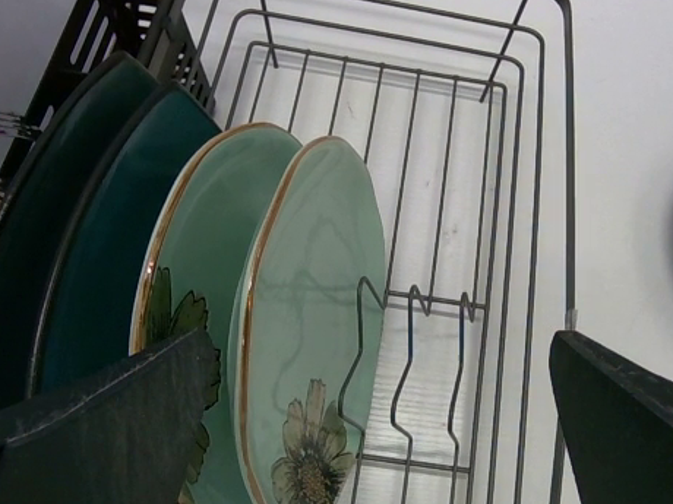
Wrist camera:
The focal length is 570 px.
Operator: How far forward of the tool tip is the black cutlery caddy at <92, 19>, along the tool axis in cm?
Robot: 25.9 centimeters.
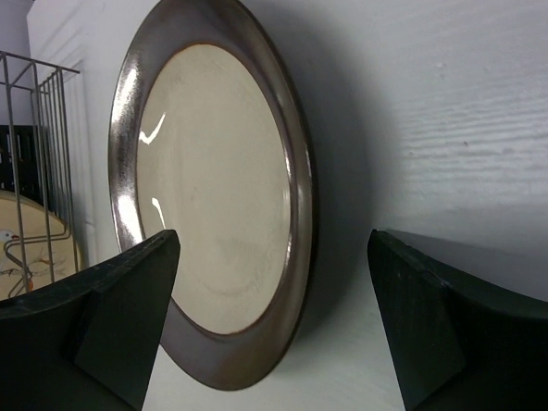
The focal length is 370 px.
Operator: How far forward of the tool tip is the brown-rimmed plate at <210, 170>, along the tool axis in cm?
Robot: 6.4 centimeters.
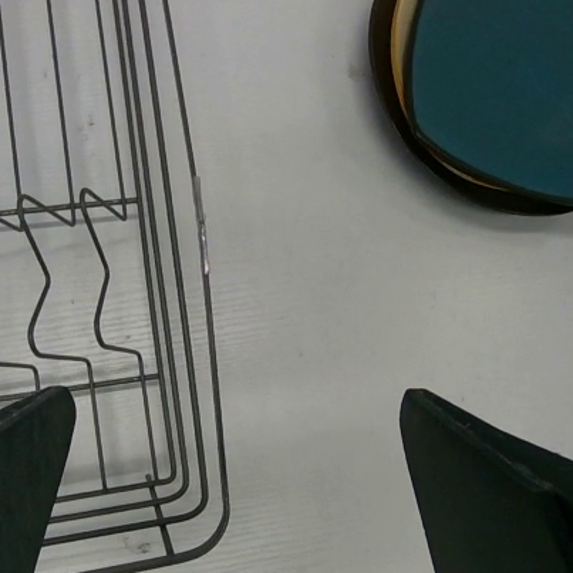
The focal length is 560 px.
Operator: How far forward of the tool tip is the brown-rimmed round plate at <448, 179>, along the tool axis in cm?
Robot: 22.7 centimeters.
